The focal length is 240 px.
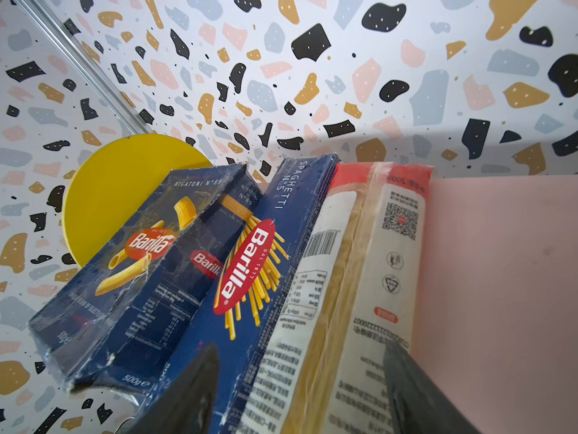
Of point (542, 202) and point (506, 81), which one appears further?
point (506, 81)

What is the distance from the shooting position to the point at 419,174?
0.624 ft

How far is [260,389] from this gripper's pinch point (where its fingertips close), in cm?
5.8

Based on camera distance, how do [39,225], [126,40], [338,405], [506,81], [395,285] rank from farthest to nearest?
1. [39,225]
2. [126,40]
3. [506,81]
4. [395,285]
5. [338,405]

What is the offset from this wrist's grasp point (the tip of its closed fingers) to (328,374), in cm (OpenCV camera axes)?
(1.6, 2.6, 3.0)

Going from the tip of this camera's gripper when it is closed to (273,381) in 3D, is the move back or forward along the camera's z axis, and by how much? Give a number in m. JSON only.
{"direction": "forward", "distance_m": 0.038}

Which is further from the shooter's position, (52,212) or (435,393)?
(52,212)

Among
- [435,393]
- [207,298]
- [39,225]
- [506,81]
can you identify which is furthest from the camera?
[39,225]

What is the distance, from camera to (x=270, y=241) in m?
0.203

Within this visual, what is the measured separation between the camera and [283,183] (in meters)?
0.251

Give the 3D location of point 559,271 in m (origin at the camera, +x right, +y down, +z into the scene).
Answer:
(0.151, 0.028, 0.127)

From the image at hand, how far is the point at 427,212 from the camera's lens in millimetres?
193

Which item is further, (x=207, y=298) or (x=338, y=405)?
(x=207, y=298)

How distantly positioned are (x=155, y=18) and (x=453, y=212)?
0.527 meters

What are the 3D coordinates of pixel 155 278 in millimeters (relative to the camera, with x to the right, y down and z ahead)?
(-96, 42, 182)

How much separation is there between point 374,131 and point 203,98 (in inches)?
13.68

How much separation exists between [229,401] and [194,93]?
0.518 metres

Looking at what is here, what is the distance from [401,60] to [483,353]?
309mm

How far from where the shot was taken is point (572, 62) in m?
0.227

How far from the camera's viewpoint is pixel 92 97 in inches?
23.40

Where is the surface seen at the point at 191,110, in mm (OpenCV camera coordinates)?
(-211, -218, 543)

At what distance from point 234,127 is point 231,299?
0.418 metres

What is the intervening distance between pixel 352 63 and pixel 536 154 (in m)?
0.263

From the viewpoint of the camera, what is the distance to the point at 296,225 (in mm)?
204

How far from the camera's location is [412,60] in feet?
0.955

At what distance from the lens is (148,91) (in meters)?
0.559

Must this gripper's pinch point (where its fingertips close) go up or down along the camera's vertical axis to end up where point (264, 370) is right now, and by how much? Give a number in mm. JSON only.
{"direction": "down", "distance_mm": 32}
